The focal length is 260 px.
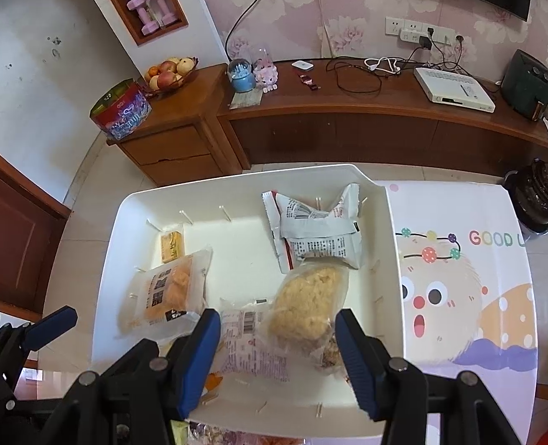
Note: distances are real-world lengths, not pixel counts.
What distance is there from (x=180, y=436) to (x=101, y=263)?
4.405 ft

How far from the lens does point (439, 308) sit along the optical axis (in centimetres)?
23.2

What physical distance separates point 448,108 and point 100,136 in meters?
2.45

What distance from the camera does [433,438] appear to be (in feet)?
0.53

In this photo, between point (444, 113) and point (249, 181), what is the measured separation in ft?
2.94

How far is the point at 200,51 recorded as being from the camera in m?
0.93

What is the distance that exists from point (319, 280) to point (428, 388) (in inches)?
7.42

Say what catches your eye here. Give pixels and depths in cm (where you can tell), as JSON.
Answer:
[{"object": "orange pastry pack", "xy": [167, 290], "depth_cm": 24.8}, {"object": "small yellow bar", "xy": [172, 245], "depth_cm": 32.3}, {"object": "printed clear pack", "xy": [251, 344]}, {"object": "pale puffed-rice pack", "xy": [309, 298], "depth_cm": 23.4}, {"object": "cartoon-print table", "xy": [464, 294], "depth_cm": 23.0}, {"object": "wooden sideboard", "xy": [360, 119], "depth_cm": 88.4}]

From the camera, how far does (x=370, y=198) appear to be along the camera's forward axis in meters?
0.26

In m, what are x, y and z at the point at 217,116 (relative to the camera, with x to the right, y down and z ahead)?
(-0.223, -0.423, 0.934)

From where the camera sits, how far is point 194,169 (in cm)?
109.4

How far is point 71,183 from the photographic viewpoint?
61.80 inches

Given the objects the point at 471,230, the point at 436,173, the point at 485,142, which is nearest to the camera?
the point at 471,230

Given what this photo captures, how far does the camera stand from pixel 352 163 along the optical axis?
1.14 metres

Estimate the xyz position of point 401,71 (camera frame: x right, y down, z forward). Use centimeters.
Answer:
(55.6, -68.9, 89.2)

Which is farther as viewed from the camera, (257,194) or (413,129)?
(413,129)

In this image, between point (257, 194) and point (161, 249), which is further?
point (161, 249)

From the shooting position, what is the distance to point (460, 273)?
0.24 meters
